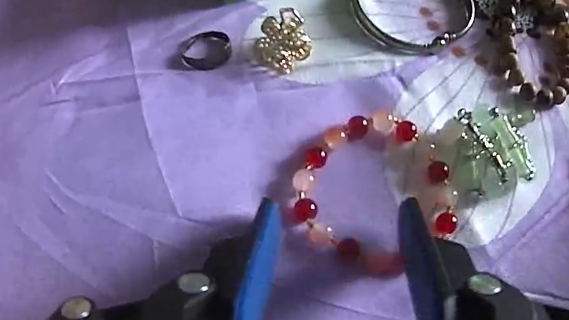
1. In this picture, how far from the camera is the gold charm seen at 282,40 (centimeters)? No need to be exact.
16 cm
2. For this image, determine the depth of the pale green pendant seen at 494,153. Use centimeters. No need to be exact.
14 cm
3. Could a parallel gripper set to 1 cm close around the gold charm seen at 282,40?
No
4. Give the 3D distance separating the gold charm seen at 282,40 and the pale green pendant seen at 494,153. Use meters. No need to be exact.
0.09 m
